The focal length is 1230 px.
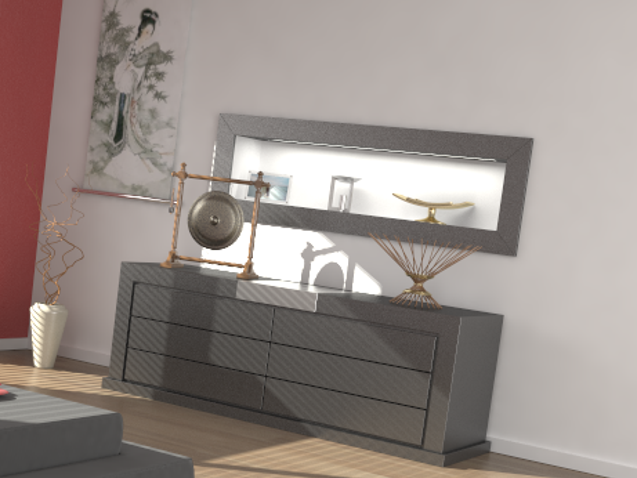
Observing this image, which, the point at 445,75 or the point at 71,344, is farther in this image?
the point at 71,344

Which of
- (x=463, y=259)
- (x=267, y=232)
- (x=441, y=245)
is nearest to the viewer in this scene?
(x=441, y=245)

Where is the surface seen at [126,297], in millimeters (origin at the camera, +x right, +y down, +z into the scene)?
(-898, 273, 5681)

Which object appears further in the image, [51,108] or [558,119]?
[51,108]

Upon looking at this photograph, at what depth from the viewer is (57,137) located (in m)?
6.62

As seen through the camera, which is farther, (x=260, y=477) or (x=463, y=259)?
(x=463, y=259)

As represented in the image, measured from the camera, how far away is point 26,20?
6407mm

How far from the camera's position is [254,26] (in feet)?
19.9

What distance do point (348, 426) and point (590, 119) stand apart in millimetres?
1633

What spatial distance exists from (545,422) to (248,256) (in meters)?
1.53

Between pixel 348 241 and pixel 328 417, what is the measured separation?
97 cm

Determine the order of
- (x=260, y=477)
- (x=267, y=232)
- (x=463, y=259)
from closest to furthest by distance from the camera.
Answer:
(x=260, y=477) → (x=463, y=259) → (x=267, y=232)

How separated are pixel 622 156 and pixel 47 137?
3088mm

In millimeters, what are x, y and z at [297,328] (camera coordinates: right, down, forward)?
(-89, 383, 5251)

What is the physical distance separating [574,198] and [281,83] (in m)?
1.54

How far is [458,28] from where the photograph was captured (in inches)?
219

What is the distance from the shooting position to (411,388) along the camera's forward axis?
197 inches

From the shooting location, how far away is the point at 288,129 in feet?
19.5

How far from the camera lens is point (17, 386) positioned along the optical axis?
17.9ft

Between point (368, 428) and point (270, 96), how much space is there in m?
1.80

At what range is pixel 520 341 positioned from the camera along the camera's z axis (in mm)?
5376

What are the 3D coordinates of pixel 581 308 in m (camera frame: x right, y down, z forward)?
(1.10, 0.30, 5.26)

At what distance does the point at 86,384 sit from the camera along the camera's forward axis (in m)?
5.74
